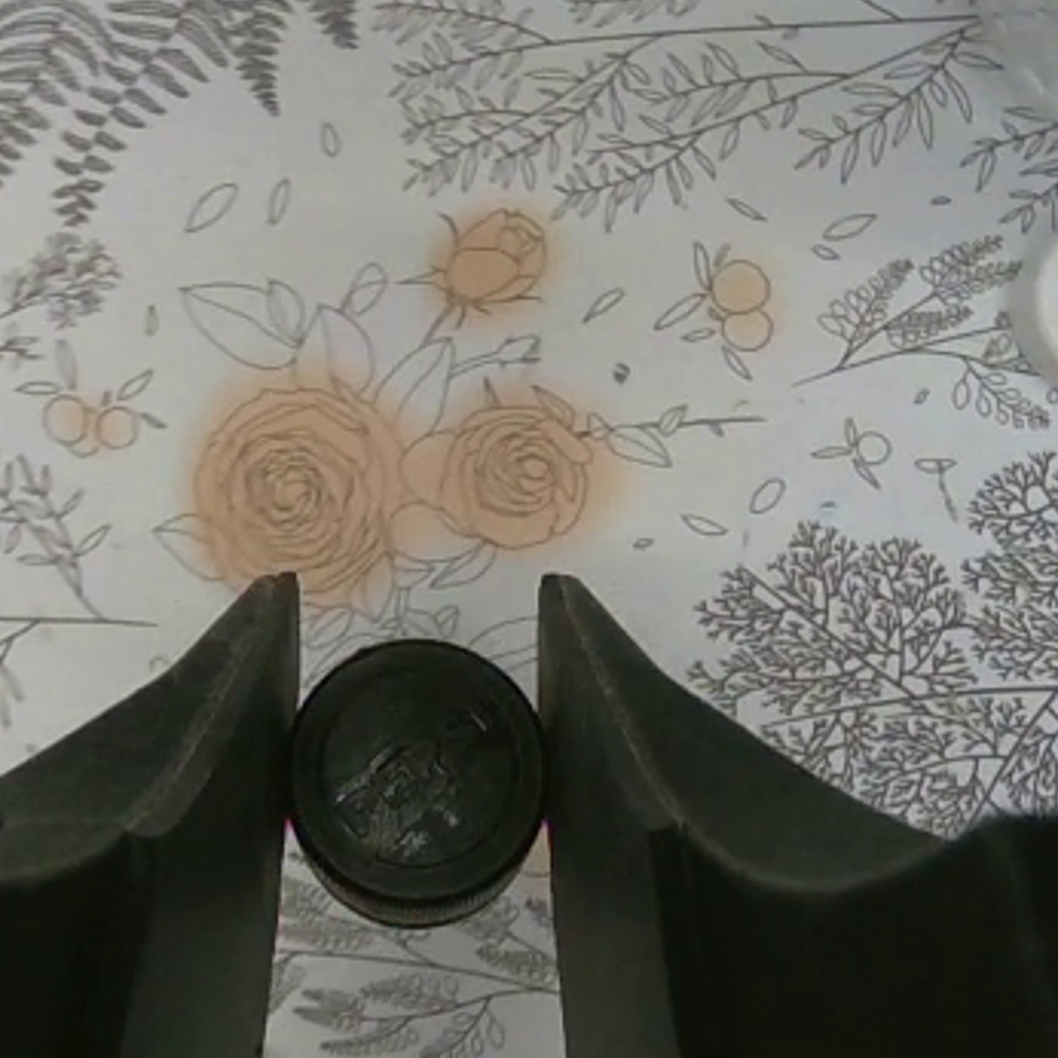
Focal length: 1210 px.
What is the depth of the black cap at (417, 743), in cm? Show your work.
Physical size ≈ 3.0 cm
Opposite edges: (417, 643), (417, 924)
Size in the image = 924 - 643 = 281 px
Depth = focal length × physical size / size in the image = 1210 × 3.0 / 281 = 12.9 cm
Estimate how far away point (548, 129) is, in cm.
22.2
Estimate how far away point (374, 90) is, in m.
0.227
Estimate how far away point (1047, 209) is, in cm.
20.8
